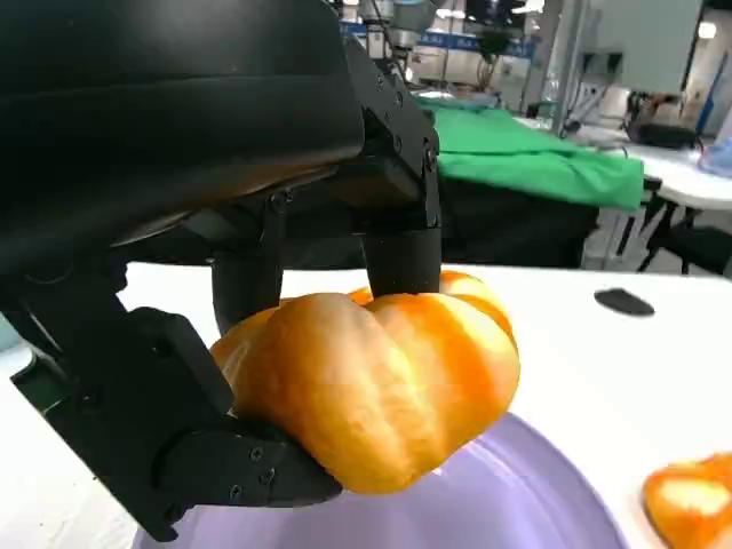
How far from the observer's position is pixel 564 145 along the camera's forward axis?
757 mm

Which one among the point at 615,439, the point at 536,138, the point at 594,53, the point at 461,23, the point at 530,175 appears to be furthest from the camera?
the point at 461,23

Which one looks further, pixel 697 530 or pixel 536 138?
pixel 536 138

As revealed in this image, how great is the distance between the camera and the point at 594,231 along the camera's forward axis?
27.74 inches

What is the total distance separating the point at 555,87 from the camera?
4.337 feet

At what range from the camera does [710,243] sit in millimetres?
1595

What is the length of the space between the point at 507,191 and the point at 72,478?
0.616m

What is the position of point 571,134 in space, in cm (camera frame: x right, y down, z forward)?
(54.6, -39.1, 122.8)

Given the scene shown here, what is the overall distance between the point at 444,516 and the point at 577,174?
589mm

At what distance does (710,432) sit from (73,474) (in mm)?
380

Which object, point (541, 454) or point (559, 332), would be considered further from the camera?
point (559, 332)

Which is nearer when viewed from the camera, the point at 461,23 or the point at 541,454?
the point at 541,454

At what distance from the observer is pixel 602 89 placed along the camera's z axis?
1194mm

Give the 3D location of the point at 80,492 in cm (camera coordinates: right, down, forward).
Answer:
(-13.8, 10.3, 21.2)

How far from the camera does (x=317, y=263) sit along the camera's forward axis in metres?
0.647

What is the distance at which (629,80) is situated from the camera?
3.371ft

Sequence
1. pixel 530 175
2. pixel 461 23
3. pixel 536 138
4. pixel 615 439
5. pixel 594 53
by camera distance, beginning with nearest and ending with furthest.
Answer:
pixel 615 439, pixel 530 175, pixel 536 138, pixel 594 53, pixel 461 23

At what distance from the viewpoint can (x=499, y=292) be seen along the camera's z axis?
0.464 meters

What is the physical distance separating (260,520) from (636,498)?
19.8 cm

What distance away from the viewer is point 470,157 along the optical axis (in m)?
0.664

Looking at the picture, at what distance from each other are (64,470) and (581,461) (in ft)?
0.914

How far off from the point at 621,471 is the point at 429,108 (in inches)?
39.66

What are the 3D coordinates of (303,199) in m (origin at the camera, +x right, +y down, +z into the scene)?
(-0.092, -0.104, 0.611)
